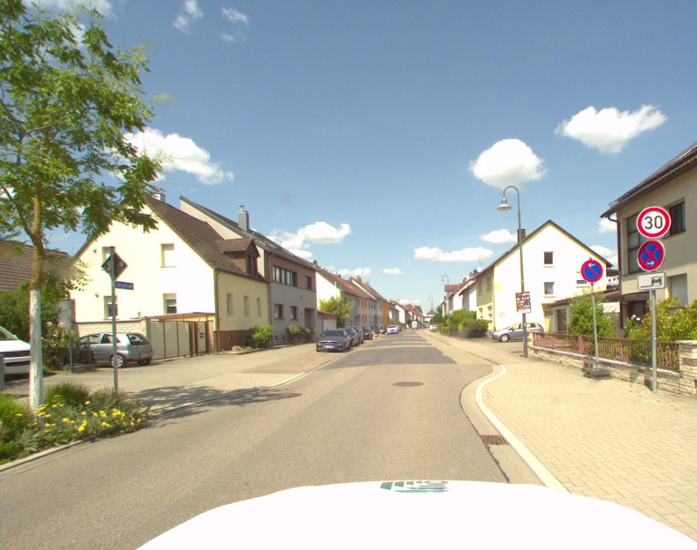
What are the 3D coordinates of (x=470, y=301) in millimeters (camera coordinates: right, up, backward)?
(15901, -3375, -51989)

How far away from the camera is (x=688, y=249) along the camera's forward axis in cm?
1359

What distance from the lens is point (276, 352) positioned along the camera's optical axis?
27.1 meters

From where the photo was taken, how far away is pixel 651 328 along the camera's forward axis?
8656mm

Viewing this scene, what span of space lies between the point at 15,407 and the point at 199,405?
3.66m

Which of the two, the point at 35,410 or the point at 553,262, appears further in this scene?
the point at 553,262

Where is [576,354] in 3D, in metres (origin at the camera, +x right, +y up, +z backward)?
(7.18, -2.44, -12.01)

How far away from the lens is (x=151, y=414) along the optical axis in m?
8.70

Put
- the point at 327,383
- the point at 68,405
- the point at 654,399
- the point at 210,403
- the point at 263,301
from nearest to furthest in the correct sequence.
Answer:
the point at 654,399, the point at 68,405, the point at 210,403, the point at 327,383, the point at 263,301

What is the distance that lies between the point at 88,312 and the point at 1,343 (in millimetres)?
14039

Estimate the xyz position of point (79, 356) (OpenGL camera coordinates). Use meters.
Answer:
(-10.46, -3.31, -17.99)

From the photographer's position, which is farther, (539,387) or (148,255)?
(148,255)

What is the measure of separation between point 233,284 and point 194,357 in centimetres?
694

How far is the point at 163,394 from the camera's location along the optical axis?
11.0 meters

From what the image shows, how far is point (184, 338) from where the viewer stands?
2317cm

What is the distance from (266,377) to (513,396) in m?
9.04

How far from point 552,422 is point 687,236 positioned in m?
12.7

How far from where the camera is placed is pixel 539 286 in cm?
3565

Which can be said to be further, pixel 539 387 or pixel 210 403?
pixel 210 403

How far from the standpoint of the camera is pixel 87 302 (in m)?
27.8

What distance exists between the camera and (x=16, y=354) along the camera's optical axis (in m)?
14.5

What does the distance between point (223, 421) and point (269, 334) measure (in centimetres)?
2241

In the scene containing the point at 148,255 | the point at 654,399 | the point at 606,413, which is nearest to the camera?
the point at 606,413
